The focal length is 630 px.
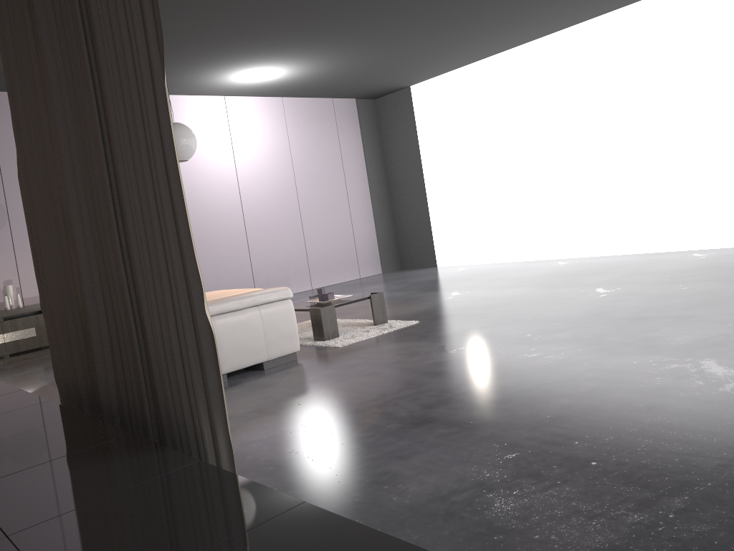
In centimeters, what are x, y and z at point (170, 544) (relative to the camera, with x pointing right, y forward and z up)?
(-41, 132, -62)

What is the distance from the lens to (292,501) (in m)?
1.44

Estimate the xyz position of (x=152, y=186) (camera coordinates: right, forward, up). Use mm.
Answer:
(-737, 2179, 196)

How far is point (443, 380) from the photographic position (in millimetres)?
3408

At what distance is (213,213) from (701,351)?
22.6 feet

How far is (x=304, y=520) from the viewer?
134 centimetres

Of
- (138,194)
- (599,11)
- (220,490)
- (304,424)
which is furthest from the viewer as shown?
(599,11)

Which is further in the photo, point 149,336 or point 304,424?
point 304,424

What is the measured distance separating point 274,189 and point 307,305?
439 centimetres

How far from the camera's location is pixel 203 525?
1387 millimetres

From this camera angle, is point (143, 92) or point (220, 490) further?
point (143, 92)

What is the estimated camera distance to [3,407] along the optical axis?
300 centimetres

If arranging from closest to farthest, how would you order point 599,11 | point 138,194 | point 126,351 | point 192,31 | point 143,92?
point 143,92
point 138,194
point 126,351
point 192,31
point 599,11

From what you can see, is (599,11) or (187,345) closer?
(187,345)

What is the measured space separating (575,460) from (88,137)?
2210 millimetres

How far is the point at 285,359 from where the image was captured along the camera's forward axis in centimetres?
450

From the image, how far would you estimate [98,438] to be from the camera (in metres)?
2.21

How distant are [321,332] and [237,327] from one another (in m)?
1.00

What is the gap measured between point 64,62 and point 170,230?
1088 millimetres

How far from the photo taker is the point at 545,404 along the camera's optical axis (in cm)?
276

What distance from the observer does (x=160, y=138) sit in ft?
6.83

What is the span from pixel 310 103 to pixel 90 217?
7746 mm

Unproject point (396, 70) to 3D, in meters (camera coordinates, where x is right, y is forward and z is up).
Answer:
(0.43, 9.16, 2.50)
